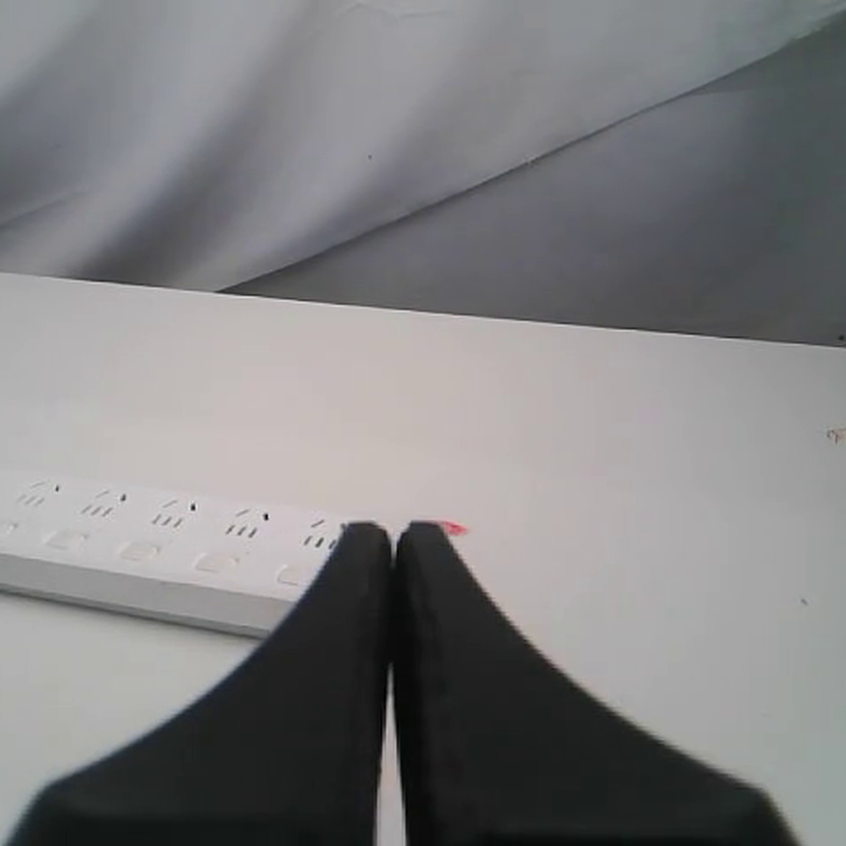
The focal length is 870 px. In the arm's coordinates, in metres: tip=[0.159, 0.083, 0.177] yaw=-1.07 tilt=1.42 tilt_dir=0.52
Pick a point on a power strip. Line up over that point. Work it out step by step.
Power strip: pixel (117, 549)
Going straight down, the gripper lands: below the image
Offset right in the image ≈ -0.141 m
Offset up in the image ≈ 0.244 m
Image right, in the arm's axes = (cos(yaw), sin(yaw)) = (cos(-1.07), sin(-1.07)) = (0.480, -0.877)
Image up, in the arm's axes = (-sin(yaw), cos(yaw)) = (0.877, 0.480)
Move = offset right · image right + offset up · image up = -0.141 · (0.480, -0.877) + 0.244 · (0.877, 0.480) = (0.146, 0.241) m
Target = tip + move = (0.159, 0.083) + (0.146, 0.241) = (0.305, 0.324) m
Length of the move = √(0.146² + 0.241²) = 0.282 m
Lined up before the move (within 0.02 m)? 0.282 ≥ 0.02, so no
